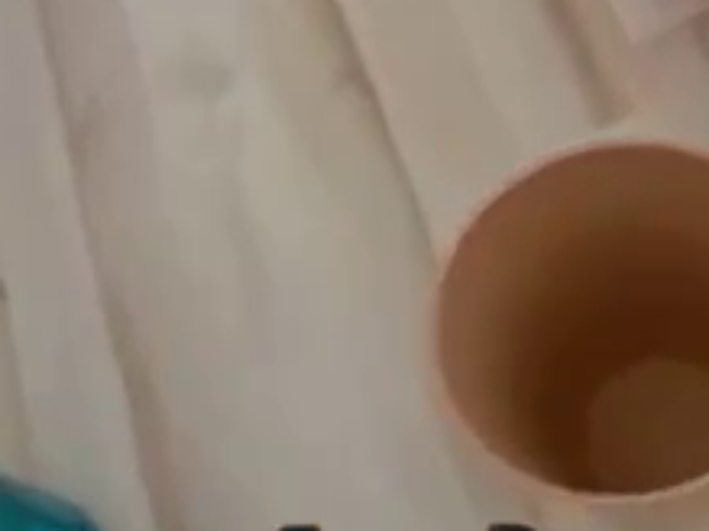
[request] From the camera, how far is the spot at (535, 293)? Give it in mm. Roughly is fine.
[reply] 284mm
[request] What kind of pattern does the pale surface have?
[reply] It has a wood-like pattern of long plank-shaped streaks.
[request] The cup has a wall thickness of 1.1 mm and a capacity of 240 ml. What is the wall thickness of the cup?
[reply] The cup's wall thickness is 1.1 mm.
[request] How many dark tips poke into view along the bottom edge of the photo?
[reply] Two dark tips poke into view along the bottom edge.
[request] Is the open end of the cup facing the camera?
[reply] Yes, the open end of the cup is facing the camera.
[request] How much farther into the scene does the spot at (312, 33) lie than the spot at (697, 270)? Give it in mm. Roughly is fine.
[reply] 166mm
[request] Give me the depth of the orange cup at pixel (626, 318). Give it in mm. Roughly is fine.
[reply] 320mm
